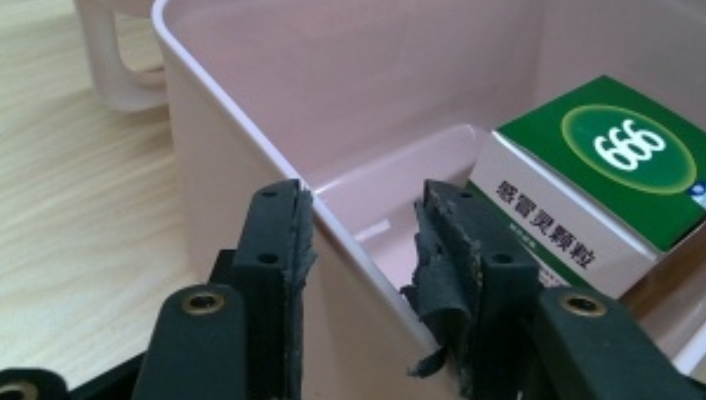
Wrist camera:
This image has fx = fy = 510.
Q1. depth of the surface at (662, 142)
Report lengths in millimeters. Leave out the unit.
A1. 223

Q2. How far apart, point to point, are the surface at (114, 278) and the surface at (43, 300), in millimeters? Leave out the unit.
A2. 29

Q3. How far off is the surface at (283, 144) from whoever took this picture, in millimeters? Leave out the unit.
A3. 231

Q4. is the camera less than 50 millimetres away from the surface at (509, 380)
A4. no

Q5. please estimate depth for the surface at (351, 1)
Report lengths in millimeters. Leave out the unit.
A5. 203

